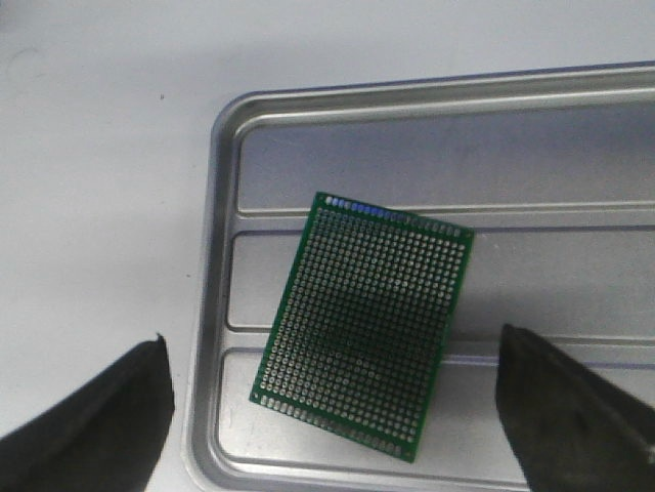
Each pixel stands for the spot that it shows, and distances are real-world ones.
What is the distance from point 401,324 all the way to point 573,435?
0.311 feet

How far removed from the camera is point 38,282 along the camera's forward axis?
21.6cm

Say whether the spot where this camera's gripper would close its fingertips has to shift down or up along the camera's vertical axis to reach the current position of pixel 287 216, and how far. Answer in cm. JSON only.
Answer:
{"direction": "up", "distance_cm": 3.9}

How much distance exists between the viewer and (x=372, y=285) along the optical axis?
0.183m

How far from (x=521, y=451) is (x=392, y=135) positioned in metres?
0.124

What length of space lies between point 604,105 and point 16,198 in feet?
0.801

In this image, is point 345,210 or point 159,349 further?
point 345,210

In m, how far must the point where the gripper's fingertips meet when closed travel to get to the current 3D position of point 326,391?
0.065

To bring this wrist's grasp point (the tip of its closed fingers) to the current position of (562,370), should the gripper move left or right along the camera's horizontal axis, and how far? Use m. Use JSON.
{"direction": "right", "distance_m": 0.040}

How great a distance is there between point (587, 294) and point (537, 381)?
0.287 feet

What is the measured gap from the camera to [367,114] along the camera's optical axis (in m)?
0.200

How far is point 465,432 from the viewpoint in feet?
0.547

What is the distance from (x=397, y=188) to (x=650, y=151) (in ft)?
0.286

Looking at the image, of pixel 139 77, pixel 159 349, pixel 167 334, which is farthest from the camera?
pixel 139 77

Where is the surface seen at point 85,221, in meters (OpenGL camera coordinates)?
(-0.103, 0.005, -0.218)

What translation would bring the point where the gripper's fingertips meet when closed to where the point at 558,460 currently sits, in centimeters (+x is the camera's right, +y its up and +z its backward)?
(3.9, -0.8, 2.6)

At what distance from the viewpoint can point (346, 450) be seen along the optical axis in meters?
0.173

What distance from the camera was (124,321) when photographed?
0.204 meters

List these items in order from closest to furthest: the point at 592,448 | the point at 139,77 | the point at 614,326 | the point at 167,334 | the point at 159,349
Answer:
the point at 592,448 → the point at 159,349 → the point at 614,326 → the point at 167,334 → the point at 139,77

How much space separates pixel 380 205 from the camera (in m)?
0.191

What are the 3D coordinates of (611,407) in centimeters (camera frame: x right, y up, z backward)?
(4.5, -2.7, -8.0)

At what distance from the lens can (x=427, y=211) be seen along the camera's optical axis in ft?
0.613

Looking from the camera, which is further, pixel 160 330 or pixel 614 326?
pixel 160 330

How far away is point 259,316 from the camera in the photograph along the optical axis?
19.0cm

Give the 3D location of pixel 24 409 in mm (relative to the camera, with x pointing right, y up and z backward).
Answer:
(-120, -70, -203)

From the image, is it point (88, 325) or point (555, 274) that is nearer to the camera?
point (555, 274)

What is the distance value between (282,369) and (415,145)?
97mm
